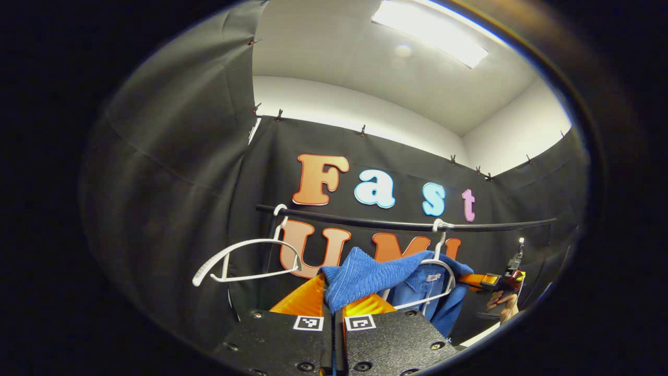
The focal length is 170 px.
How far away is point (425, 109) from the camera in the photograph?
2069 mm

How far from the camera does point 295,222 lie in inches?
28.10

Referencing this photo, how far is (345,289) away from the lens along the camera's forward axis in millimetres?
97

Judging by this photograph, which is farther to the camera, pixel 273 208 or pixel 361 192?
pixel 361 192

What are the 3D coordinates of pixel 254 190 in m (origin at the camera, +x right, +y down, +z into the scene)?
(-0.402, -0.001, 0.783)

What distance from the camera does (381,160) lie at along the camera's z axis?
37.15 inches

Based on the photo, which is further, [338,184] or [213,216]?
[338,184]

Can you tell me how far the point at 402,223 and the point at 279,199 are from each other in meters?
0.627

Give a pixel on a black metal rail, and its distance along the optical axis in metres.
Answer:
[396, 224], 0.294 metres

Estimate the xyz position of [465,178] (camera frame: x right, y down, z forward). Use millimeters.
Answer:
(1013, -102, 986)

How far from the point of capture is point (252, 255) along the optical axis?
67.5 cm

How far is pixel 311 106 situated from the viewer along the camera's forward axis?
74.97 inches

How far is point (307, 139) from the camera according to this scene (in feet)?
3.151

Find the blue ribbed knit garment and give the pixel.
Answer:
(373,274)

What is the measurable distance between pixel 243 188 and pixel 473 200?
4.846 feet

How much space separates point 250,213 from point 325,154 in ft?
1.757

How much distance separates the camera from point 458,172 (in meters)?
1.006

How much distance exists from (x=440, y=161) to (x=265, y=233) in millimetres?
1248

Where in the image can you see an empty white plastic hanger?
(245, 258)

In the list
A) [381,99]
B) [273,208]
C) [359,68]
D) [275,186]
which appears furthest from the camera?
[381,99]
